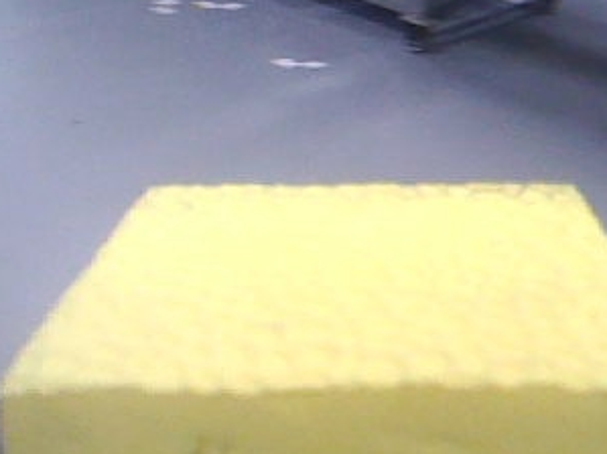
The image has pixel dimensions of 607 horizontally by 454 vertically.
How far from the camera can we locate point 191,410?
3.17 inches

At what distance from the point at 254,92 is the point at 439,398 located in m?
2.564

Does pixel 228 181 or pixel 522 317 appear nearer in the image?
pixel 522 317

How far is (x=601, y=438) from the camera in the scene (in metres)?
0.081

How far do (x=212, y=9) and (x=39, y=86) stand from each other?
28.53 inches

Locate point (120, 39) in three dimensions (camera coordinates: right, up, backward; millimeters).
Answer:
(-526, 543, -2905)

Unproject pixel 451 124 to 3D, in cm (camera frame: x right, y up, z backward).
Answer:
(36.8, 25.5, -247.3)

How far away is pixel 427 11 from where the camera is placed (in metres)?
2.888

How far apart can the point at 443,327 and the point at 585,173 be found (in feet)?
7.478

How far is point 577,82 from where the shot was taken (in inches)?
106.40

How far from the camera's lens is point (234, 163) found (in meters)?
2.282

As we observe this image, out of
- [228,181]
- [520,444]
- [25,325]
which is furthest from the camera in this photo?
[228,181]

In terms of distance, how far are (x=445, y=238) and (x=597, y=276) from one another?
0.60 inches

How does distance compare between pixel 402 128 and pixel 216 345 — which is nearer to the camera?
pixel 216 345

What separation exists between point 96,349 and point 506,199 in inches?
1.90

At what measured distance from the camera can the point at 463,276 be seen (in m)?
0.094

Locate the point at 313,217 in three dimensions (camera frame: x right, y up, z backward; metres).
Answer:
(0.001, 0.001, -0.106)

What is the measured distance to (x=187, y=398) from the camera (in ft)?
0.263

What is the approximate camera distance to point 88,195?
2.150 meters

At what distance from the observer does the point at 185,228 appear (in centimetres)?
10.6

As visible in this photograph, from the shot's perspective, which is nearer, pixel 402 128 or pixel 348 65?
pixel 402 128

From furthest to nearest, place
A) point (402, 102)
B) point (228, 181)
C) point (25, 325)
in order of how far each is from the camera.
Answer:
point (402, 102)
point (228, 181)
point (25, 325)

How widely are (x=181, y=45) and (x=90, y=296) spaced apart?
2.845 metres
